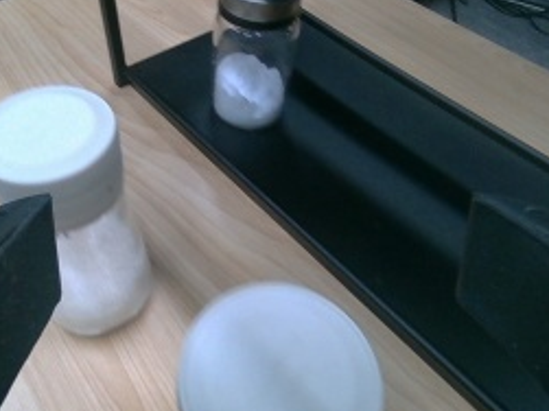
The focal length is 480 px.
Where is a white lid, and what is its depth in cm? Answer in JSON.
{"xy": [278, 368], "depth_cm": 12.2}
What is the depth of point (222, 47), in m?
0.315
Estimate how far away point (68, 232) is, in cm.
18.8
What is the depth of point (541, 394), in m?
0.230
